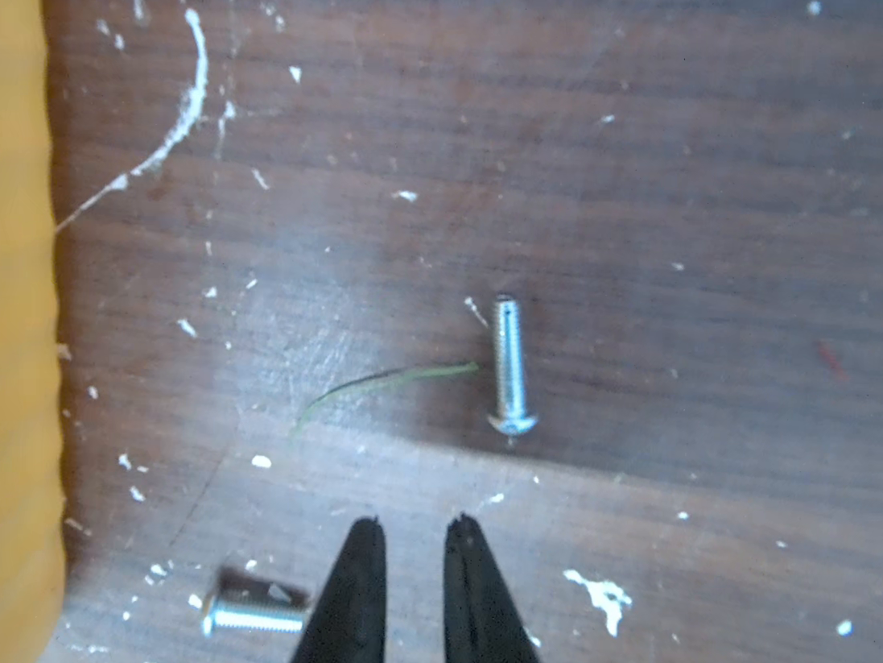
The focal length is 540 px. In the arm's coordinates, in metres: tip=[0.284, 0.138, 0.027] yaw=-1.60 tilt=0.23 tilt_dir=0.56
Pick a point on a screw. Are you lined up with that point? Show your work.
Screw: pixel (514, 422)
Going straight down, the gripper lands at: (419, 479)
Gap right in the image ~ 0.020 m
Gap up in the image ~ 0.015 m
Image right, in the arm's axes = (cos(yaw), sin(yaw)) = (cos(-1.60), sin(-1.60)) = (-0.029, -1.000)
Image up, in the arm's axes = (-sin(yaw), cos(yaw)) = (1.000, -0.029)
Move = gap right * image right + gap up * image up = 0.020 * (-0.029, -1.000) + 0.015 * (1.000, -0.029) = (0.014, -0.020) m
Target = tip + move = (0.284, 0.138) + (0.014, -0.020) = (0.298, 0.118) m
Length of the move = sqrt(0.014**2 + (-0.020)**2) = 0.024 m
Lined up (within 0.02 m)? 0.024 >= 0.02, so no
